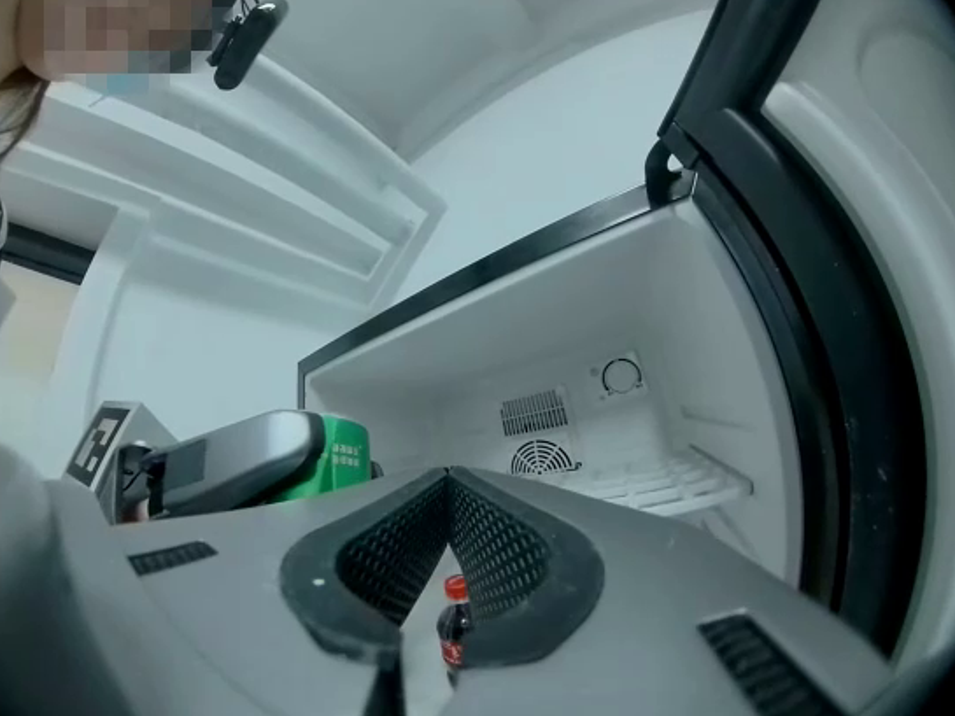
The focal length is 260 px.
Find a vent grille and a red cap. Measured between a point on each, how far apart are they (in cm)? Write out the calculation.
Vent grille: pixel (542, 412), depth ≈ 32.9 cm
Red cap: pixel (456, 585), depth ≈ 21.0 cm
Offset in the image plane ≈ 19.1 cm
Depth offset = 32.9 − 21.0 = 11.9 cm
Straight-line distance = √(offset in the image plane² + depth offset²) = √(19.1² + 11.9²) = 22.5 cm
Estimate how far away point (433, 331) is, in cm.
20.9
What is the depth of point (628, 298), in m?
0.193
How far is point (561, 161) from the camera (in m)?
0.698
